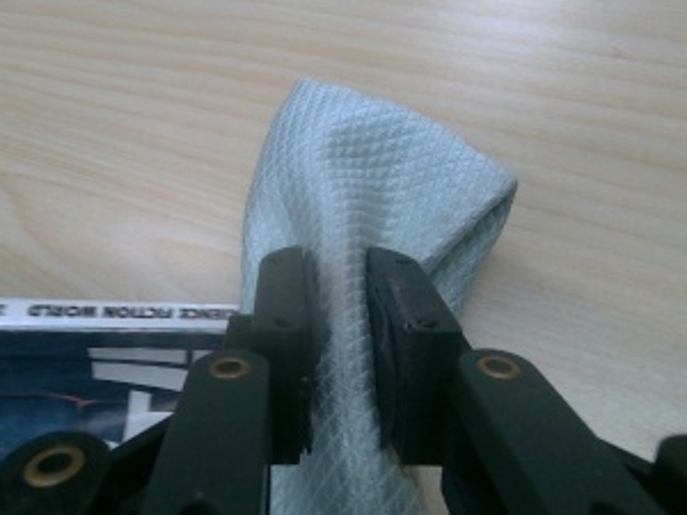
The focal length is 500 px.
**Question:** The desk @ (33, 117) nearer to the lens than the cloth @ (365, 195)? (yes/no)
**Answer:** No

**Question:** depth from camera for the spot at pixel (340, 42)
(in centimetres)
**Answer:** Somewhere near 19.4 centimetres.

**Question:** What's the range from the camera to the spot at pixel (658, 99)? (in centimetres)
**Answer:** 16.6 centimetres or so.

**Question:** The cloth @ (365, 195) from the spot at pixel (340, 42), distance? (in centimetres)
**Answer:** ~11.0 centimetres

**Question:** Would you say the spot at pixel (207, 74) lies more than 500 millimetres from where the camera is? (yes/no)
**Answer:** No

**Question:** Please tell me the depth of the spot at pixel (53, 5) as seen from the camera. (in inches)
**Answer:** That's 9.0 inches.

